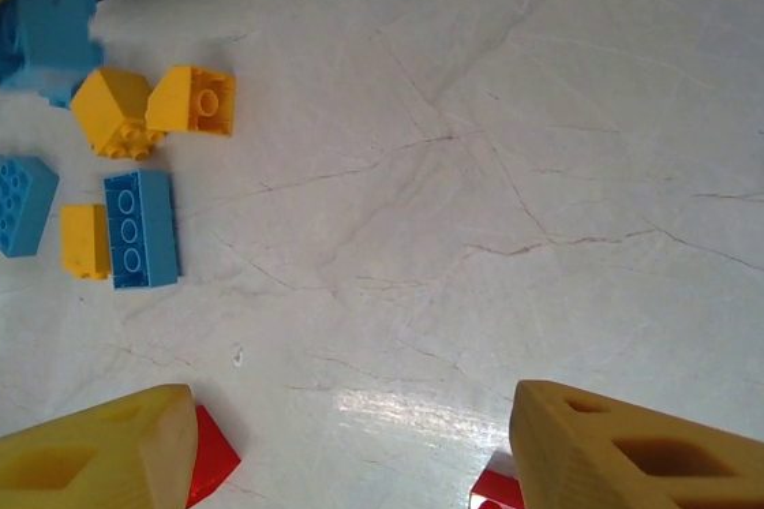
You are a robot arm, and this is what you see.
<question>Still short of the yellow brick seen at 83,221 after the jaws advance 130 mm straight ahead? (Y/N)</question>
<answer>Y.</answer>
<question>Forward gap along the approach axis between gripper tips and the yellow lego seen at 193,100?</question>
<answer>188 mm.</answer>
<question>the move, not forward, that aims the claw at the red lego seen at 217,460?</question>
<answer>Left by 67 mm, down by 166 mm.</answer>
<question>How far in front of the end effector tip, along its axis, is the red lego seen at 217,460?</question>
<answer>123 mm.</answer>
<question>How far is the yellow brick seen at 83,221 laterally from where the fingertips are?</question>
<answer>Left by 147 mm.</answer>
<question>What would it take, sideways and vertically, for the arm to point at the yellow lego seen at 193,100?</question>
<answer>Left by 75 mm, up by 6 mm.</answer>
